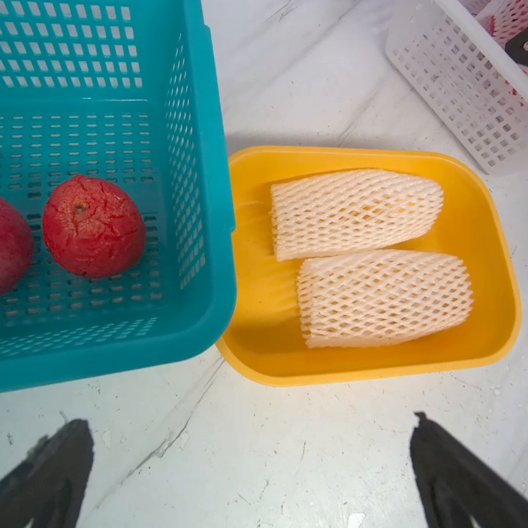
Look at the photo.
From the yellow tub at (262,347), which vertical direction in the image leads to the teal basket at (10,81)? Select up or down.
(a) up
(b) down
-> a
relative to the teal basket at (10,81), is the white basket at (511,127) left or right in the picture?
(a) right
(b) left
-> a
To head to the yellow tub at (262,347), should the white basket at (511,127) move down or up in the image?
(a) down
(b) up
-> a
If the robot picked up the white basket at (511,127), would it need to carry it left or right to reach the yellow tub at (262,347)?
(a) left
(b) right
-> a
